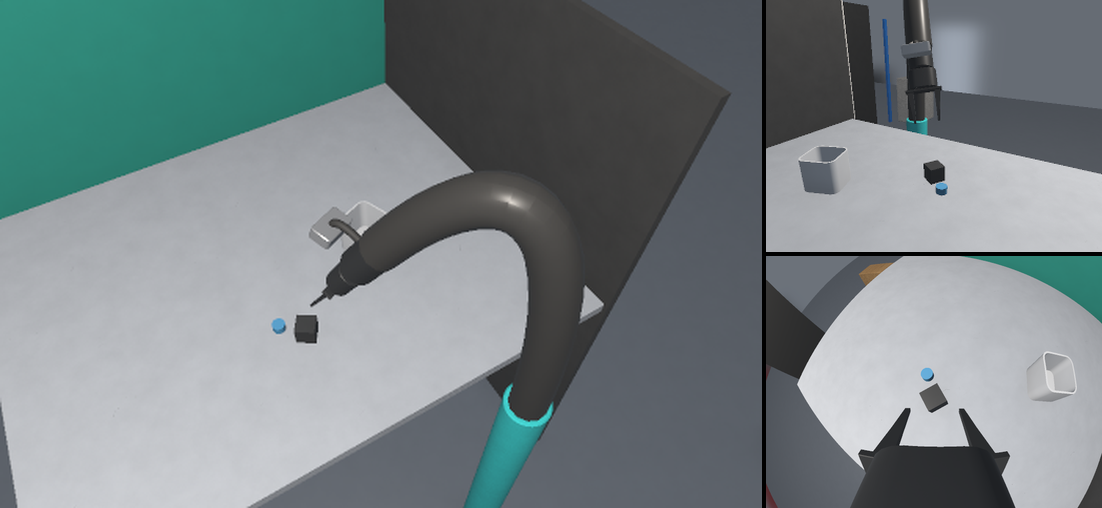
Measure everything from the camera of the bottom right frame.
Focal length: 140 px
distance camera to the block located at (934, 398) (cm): 26.9
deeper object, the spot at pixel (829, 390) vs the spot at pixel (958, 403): spot at pixel (829, 390)
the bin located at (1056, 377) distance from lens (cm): 26.1
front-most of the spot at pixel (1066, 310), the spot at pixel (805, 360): spot at pixel (1066, 310)
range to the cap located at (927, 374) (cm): 31.1
